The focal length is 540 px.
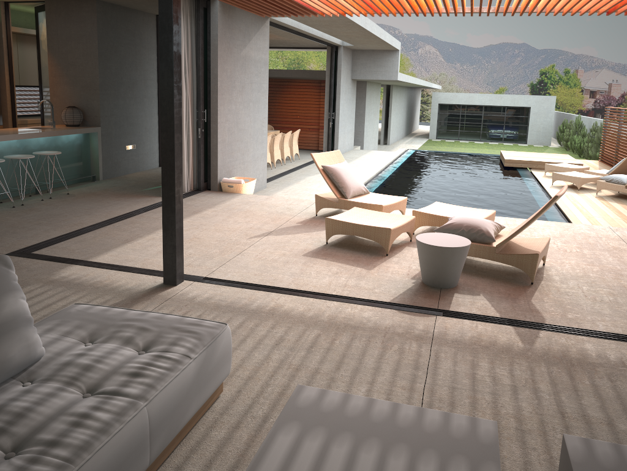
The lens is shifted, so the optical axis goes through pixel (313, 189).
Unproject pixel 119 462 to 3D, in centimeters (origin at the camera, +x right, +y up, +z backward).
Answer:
(-70, -98, -195)

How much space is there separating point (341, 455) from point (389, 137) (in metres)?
25.7

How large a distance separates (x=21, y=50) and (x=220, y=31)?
449cm

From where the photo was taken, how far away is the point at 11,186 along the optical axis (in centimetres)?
762

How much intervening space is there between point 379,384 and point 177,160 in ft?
7.68

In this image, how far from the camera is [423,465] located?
6.66 feet

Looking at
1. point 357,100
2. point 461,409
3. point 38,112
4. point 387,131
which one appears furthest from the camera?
point 387,131

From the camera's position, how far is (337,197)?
6.97m

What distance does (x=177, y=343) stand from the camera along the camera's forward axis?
259 centimetres

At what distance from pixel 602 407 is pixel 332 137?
14.0m

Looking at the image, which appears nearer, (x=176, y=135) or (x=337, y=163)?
(x=176, y=135)

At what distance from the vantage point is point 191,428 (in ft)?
8.54

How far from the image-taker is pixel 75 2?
8.85 metres

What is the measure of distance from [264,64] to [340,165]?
3780 mm

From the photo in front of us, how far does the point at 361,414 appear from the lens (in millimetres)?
2339

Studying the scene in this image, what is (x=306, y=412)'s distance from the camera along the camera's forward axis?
2.34m

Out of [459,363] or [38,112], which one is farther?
[38,112]

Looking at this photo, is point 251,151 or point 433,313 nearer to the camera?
point 433,313

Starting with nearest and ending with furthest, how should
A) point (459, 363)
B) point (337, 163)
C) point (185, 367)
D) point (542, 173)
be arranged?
point (185, 367), point (459, 363), point (337, 163), point (542, 173)

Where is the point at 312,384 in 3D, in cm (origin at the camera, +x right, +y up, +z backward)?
(-1, -109, -304)

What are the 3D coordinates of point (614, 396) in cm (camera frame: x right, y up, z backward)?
(168, -115, -302)

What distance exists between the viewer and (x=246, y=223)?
21.9 ft

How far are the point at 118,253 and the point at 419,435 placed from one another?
392cm
